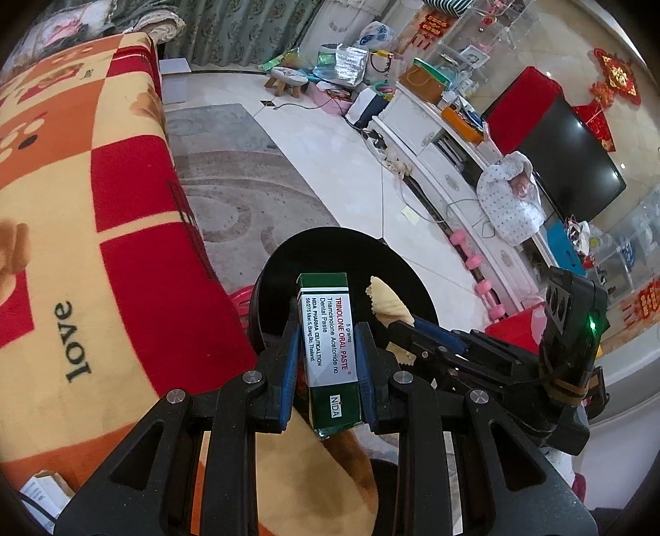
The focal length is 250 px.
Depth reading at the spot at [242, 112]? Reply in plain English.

Depth: 113.0 centimeters.

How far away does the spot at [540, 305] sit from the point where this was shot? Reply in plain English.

I'd estimate 89.6 centimeters.

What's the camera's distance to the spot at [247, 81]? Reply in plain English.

The camera is 138.4 centimeters from the spot at [247, 81].

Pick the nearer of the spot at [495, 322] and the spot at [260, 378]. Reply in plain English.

That would be the spot at [260, 378].

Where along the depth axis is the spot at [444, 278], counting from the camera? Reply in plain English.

The spot at [444, 278] sits about 116.2 centimeters away.

